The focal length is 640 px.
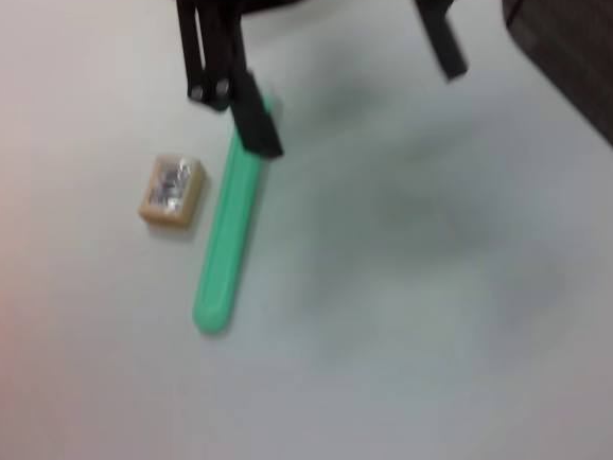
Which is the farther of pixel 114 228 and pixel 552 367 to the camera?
pixel 114 228

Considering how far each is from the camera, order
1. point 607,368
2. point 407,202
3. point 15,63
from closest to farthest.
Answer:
1. point 607,368
2. point 407,202
3. point 15,63

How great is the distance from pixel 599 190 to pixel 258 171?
0.151 metres

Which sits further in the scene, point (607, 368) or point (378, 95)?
point (378, 95)

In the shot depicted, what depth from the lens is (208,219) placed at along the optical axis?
0.305 m

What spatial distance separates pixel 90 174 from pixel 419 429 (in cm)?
19.9

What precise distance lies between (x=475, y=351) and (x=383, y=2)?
187 mm

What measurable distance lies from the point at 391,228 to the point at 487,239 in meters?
0.041

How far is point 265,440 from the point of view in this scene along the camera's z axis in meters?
0.262

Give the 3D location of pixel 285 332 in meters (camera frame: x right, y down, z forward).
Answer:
(-0.009, 0.044, 0.278)

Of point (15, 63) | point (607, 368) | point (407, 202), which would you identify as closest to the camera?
point (607, 368)

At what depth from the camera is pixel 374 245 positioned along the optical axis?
0.287 metres

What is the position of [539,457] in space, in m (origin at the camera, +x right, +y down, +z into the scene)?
(0.086, 0.085, 0.245)

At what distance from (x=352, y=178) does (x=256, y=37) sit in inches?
4.00

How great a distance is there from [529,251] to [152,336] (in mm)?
167

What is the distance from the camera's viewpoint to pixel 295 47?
338 millimetres

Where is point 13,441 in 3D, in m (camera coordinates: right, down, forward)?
(-0.125, 0.090, 0.277)

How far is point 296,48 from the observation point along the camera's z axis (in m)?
0.337

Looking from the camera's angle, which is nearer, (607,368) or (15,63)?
(607,368)

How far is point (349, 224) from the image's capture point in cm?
29.3

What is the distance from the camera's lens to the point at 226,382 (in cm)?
27.3

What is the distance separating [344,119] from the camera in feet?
1.036

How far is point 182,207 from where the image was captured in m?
0.293
